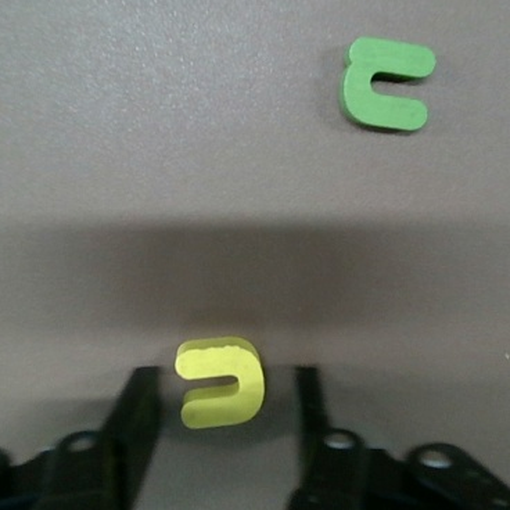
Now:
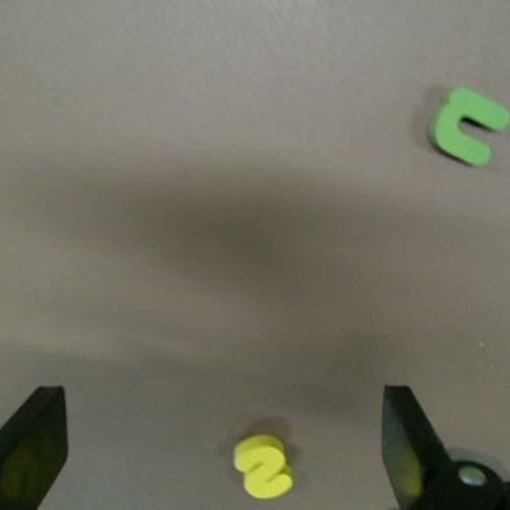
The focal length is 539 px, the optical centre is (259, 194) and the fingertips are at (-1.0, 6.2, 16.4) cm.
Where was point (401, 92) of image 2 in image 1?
[289, 69]
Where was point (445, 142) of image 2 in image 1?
[364, 113]
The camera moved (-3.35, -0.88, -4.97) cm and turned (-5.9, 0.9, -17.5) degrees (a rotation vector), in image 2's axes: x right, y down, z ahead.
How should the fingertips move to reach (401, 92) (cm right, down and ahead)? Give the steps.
Match in image 1: (289, 69)
Lens distortion: small
With the camera's turn undone = (289, 69) rotated by (5.9, -0.9, 17.5) degrees = (327, 24)
Shift in x = 327 − 401 = -74 px
Pixels from centre = 327 − 259 = 68 px
Depth = (focal length × move right − pixels from centre × move ahead) / shift = (539 × (-3.35) − 68 × (-4.97)) / (-74) = (-1805.65 − (-337.96)) / (-74) = -1467.69 / (-74) = 19.8 cm
Right of the camera = (x − centre x) × depth / focal length = (401 − 259) × 19.8 / 539 = 5.2 cm
Down from the camera = (y − centre y) × depth / focal length = (92 − 194) × 19.8 / 539 = -3.7 cm
Offset = (right, down, depth) − fingertips = (5.2, -3.7, 19.8) − (-1.0, 6.2, 16.4) = (6.2, -9.9, 3.4) cm
If I closed now, would that point be between the fingertips? no
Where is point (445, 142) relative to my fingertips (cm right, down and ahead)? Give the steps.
Match in image 1: (364, 113)
Lens distortion: small
With the camera's turn undone = (364, 113) rotated by (5.9, -0.9, 17.5) degrees = (385, 91)
Shift in x = 385 − 445 = -60 px
Pixels from centre = 385 − 259 = 126 px
Depth = (focal length × move right − pixels from centre × move ahead) / shift = (539 × (-3.35) − 126 × (-4.97)) / (-60) = (-1805.65 − (-626.22)) / (-60) = -1179.43 / (-60) = 19.7 cm
Right of the camera = (x − centre x) × depth / focal length = (445 − 259) × 19.7 / 539 = 6.8 cm
Down from the camera = (y − centre y) × depth / focal length = (142 − 194) × 19.7 / 539 = -1.9 cm
Offset = (right, down, depth) − fingertips = (6.8, -1.9, 19.7) − (-1.0, 6.2, 16.4) = (7.8, -8.1, 3.3) cm
If I closed now, would that point be between the fingertips? no
